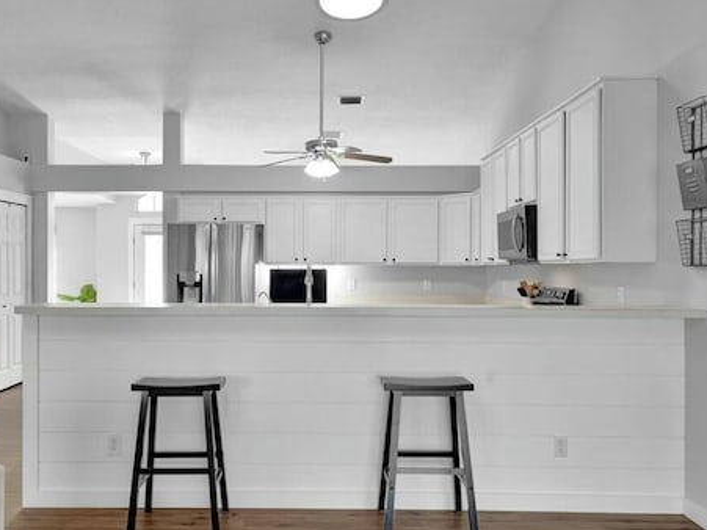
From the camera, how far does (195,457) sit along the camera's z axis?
10.2 feet

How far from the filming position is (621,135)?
11.5 feet

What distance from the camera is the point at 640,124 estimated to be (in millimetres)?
3516

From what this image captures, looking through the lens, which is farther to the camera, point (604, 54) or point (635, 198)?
point (604, 54)

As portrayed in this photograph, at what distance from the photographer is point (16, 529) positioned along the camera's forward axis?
9.45ft

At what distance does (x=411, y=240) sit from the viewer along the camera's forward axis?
696cm

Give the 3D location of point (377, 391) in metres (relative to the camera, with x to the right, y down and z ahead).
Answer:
(0.12, 0.65, 3.32)

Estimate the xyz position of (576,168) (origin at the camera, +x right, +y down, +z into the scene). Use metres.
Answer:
(1.27, -0.55, 3.78)

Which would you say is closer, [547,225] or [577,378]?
[577,378]

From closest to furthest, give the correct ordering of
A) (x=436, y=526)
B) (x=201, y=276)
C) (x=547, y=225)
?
(x=436, y=526) < (x=547, y=225) < (x=201, y=276)

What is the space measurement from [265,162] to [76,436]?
18.4ft

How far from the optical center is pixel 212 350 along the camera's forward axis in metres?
3.26

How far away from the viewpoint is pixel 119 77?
5.87 meters

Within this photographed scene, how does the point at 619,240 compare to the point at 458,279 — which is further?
the point at 458,279

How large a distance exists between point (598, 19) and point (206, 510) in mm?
3860

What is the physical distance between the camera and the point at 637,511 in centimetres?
332

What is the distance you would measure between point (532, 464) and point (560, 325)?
2.38 ft

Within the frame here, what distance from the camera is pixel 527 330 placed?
132 inches

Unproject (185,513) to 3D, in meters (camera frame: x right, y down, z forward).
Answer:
(-0.84, 1.24, 3.12)

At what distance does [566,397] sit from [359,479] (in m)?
1.13

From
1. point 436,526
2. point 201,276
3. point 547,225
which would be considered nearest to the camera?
point 436,526

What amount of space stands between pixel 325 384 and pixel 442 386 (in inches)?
25.3

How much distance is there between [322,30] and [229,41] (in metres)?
0.80
